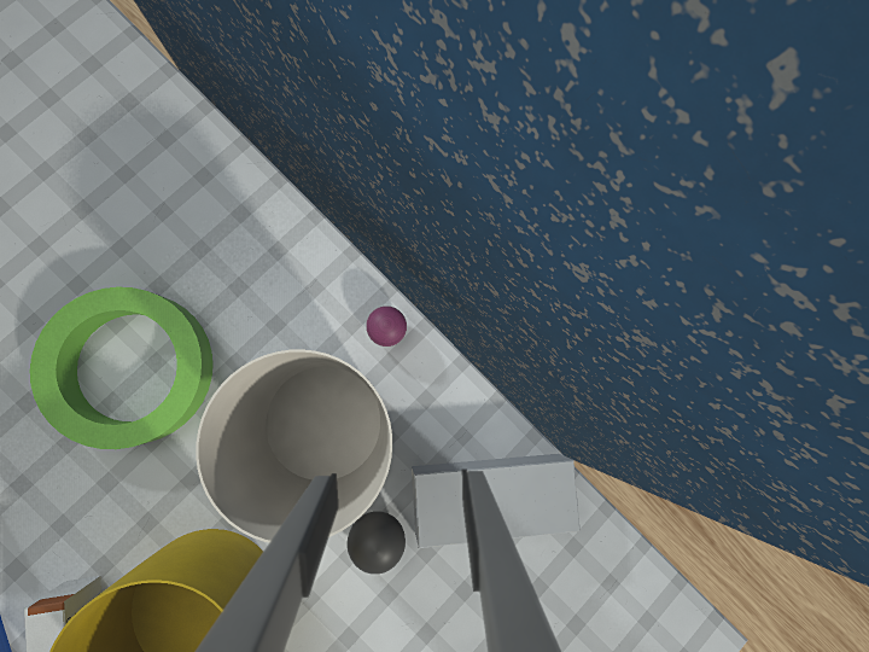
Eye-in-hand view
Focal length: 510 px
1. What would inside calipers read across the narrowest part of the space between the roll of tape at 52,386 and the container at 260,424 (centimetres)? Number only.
4.3
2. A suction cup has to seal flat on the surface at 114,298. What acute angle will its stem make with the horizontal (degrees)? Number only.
90
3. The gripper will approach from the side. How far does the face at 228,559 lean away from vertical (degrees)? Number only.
1
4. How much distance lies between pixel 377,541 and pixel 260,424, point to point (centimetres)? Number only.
11.1
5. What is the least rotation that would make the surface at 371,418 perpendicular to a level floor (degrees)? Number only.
90
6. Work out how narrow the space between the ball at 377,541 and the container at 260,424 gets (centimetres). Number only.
2.6
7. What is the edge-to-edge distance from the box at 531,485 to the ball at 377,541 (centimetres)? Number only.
0.8
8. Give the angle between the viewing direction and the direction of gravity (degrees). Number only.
8
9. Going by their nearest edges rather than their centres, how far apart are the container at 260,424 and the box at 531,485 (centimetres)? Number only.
2.8
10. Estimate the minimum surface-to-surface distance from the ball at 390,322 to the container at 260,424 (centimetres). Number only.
2.5
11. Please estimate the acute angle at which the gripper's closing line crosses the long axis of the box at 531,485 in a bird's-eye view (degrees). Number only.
2
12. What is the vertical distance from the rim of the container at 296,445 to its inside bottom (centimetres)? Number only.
12.4
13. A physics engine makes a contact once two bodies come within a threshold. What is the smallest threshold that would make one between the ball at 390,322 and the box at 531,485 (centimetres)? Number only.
8.9
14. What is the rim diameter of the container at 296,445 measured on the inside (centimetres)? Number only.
9.0
